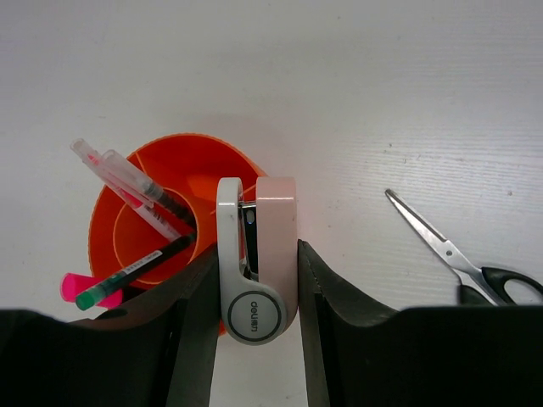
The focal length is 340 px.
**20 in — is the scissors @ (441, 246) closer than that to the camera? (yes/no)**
Yes.

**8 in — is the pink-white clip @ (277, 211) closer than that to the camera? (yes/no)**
Yes.

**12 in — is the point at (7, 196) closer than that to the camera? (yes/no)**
No.

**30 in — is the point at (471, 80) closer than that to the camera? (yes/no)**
Yes.

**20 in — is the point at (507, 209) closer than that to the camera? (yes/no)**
Yes.

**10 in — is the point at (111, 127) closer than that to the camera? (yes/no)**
No.

